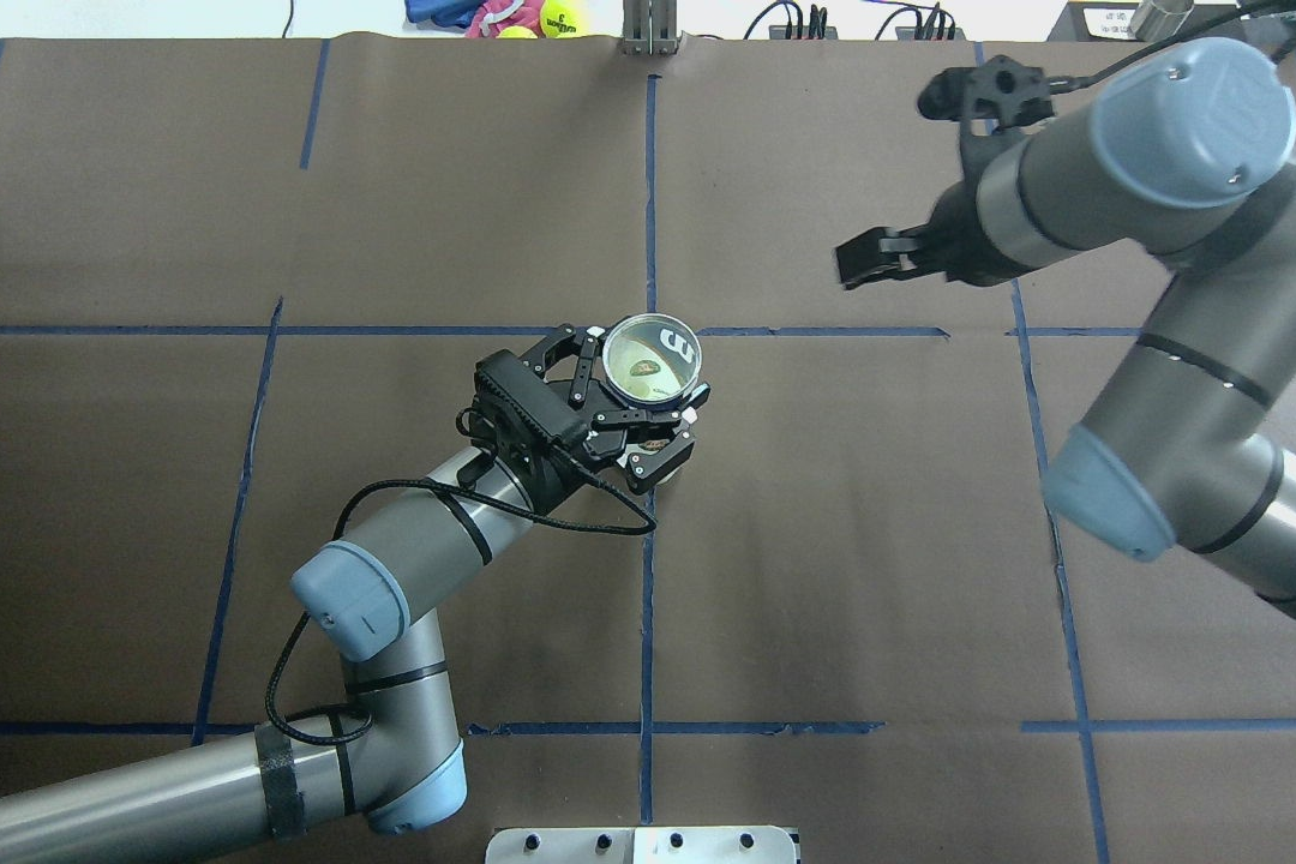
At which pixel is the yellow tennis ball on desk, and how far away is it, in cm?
(559, 18), 111.9 cm
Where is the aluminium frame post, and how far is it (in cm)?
(649, 29), 99.4 cm
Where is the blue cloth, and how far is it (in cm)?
(461, 12), 117.5 cm
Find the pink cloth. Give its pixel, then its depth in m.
(529, 16), 1.148 m
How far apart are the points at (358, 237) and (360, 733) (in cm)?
56.3
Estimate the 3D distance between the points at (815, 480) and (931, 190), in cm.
38.6
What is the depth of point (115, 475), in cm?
82.9
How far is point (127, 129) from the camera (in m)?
0.980
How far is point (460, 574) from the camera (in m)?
0.566
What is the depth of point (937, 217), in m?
0.565
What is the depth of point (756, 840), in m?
0.709
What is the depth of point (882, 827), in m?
0.731
